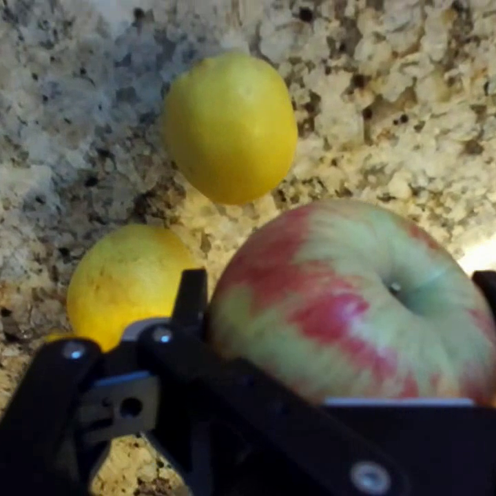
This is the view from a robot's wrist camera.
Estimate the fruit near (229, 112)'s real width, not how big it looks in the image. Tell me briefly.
Probably around 5.3 cm.
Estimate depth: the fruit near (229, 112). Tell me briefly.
Maybe 18.9 cm.
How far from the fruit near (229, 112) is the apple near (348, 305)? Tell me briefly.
Looks like 10.3 cm.
